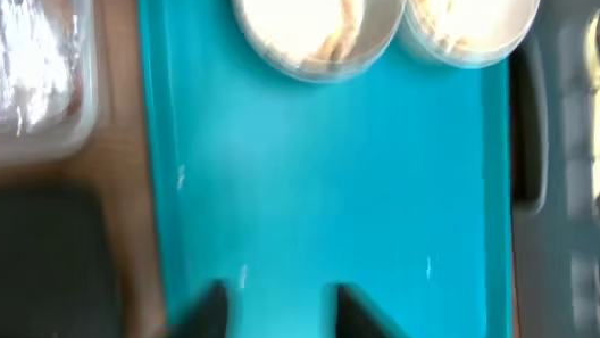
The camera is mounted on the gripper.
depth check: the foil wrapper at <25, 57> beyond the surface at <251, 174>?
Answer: No
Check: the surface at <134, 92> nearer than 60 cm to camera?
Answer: Yes
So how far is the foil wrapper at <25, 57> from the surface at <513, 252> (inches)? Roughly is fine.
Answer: Roughly 17 in in a straight line.
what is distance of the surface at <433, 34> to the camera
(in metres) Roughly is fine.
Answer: Its depth is about 0.31 m.
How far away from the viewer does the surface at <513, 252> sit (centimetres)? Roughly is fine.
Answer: Estimated at 37 cm.
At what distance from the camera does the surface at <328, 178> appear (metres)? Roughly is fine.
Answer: It's 0.31 m away.
